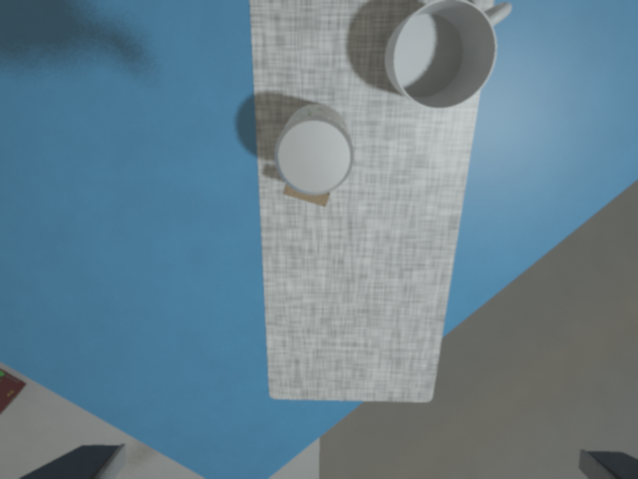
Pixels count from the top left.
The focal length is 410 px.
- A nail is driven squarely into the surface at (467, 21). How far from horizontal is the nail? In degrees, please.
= 2
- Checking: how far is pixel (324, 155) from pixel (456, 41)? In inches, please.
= 7.9
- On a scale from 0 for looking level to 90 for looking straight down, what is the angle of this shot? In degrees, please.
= 66
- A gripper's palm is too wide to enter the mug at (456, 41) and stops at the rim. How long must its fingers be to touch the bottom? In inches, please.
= 3.3
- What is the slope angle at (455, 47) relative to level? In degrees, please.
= 0
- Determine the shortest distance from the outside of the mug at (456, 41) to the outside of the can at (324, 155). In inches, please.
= 2.4
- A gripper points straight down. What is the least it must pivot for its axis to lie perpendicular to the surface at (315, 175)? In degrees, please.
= 0
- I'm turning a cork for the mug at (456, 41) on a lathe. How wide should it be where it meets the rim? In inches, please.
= 3.4
